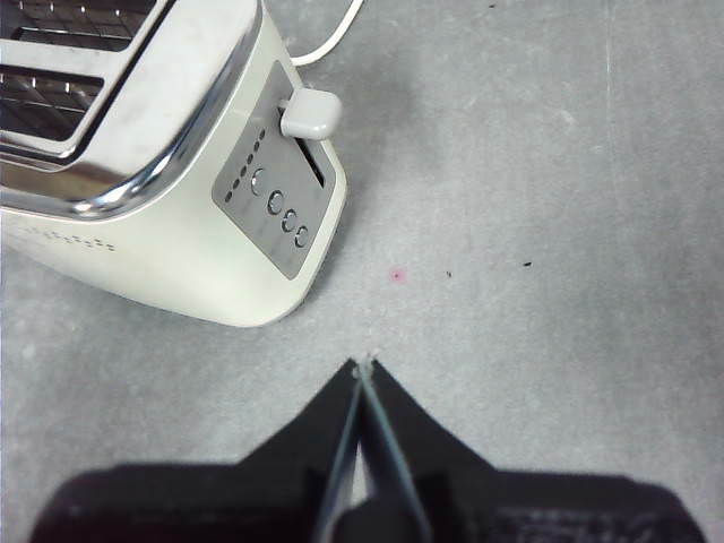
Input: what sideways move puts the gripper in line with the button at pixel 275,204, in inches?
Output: 2.1 in to the left
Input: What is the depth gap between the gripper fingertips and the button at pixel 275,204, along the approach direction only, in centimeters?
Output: 16.1 cm
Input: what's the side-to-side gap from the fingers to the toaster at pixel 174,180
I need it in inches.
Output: 3.3 in to the left
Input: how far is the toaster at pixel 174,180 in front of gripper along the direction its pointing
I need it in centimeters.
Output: 10.1 cm
